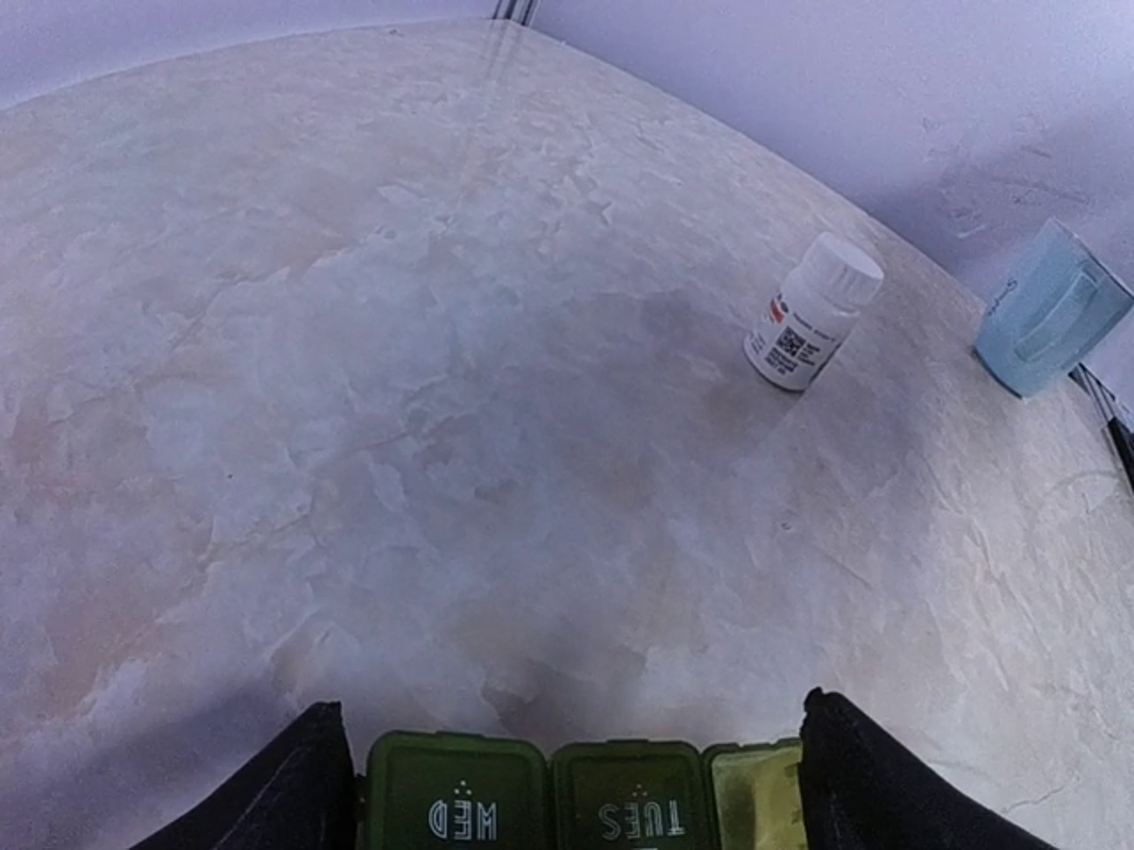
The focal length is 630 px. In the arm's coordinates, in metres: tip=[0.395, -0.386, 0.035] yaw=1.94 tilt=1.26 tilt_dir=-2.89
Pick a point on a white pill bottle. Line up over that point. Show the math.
White pill bottle: pixel (821, 300)
Where the gripper would land: (577, 734)
Gap right in the picture ≈ 0.092 m
Gap up in the picture ≈ 0.151 m
Picture right, in the arm's axes = (cos(yaw), sin(yaw)) = (cos(1.94), sin(1.94)) = (-0.361, 0.933)
Picture up, in the arm's axes = (-sin(yaw), cos(yaw)) = (-0.933, -0.361)
Move = gap right · picture right + gap up · picture up = 0.092 · (-0.361, 0.933) + 0.151 · (-0.933, -0.361) = (-0.174, 0.031) m
Target = tip + move = (0.395, -0.386) + (-0.174, 0.031) = (0.221, -0.355) m
Length of the move = √((-0.174)² + 0.031²) = 0.177 m
Lined up before moving (within 0.02 m)? 0.177 ≥ 0.02, so no
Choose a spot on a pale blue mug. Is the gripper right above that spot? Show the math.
Pale blue mug: pixel (1060, 301)
Where the gripper would land: (577, 734)
Gap right in the picture ≈ 0.300 m
Gap up in the picture ≈ 0.228 m
Picture right, in the arm's axes = (cos(yaw), sin(yaw)) = (cos(1.94), sin(1.94)) = (-0.361, 0.933)
Picture up, in the arm's axes = (-sin(yaw), cos(yaw)) = (-0.933, -0.361)
Move = gap right · picture right + gap up · picture up = 0.300 · (-0.361, 0.933) + 0.228 · (-0.933, -0.361) = (-0.321, 0.198) m
Target = tip + move = (0.395, -0.386) + (-0.321, 0.198) = (0.074, -0.188) m
Length of the move = √((-0.321)² + 0.198²) = 0.377 m
Lined up (within 0.02 m)? 0.377 ≥ 0.02, so no
